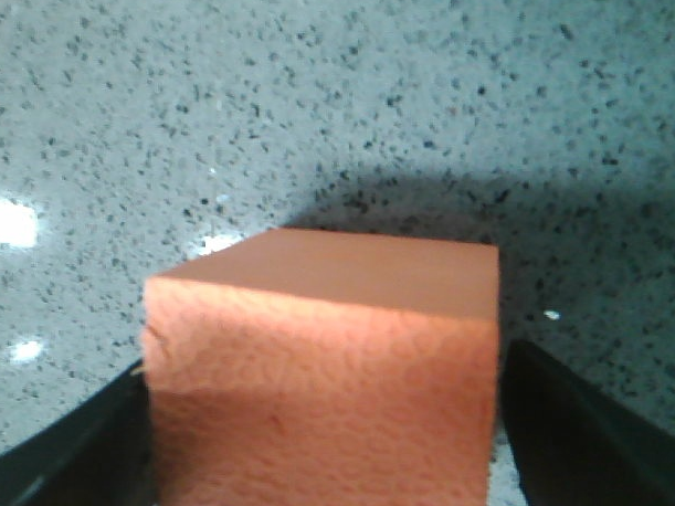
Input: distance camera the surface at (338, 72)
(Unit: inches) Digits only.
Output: 5.5
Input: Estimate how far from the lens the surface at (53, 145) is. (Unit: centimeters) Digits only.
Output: 16.9
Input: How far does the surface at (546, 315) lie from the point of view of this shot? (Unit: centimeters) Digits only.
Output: 13.7
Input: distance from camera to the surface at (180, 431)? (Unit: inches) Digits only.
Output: 3.7
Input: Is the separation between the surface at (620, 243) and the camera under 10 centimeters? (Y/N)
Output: N
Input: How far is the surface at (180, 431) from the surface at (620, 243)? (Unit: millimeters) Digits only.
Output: 105
